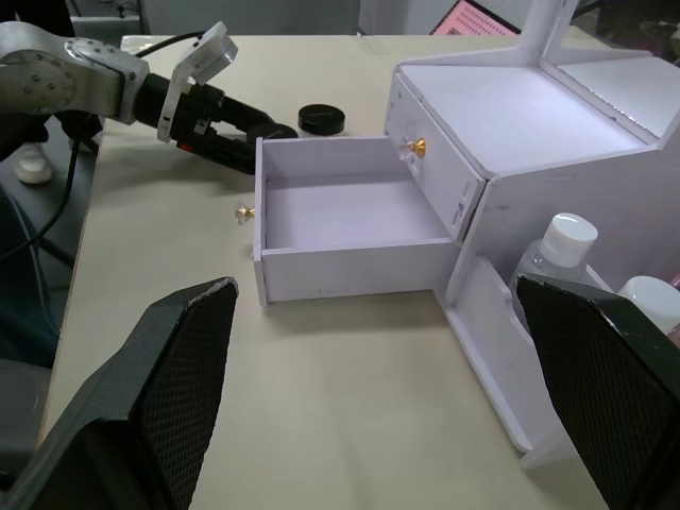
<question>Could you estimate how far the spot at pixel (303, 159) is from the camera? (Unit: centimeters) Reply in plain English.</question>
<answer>I'd estimate 37.0 cm.</answer>
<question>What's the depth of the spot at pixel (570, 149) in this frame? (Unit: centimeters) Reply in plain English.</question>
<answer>The spot at pixel (570, 149) sits about 25.4 cm away.</answer>
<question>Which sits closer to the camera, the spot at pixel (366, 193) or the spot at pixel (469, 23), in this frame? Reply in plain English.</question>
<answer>The closer one is the spot at pixel (366, 193).</answer>
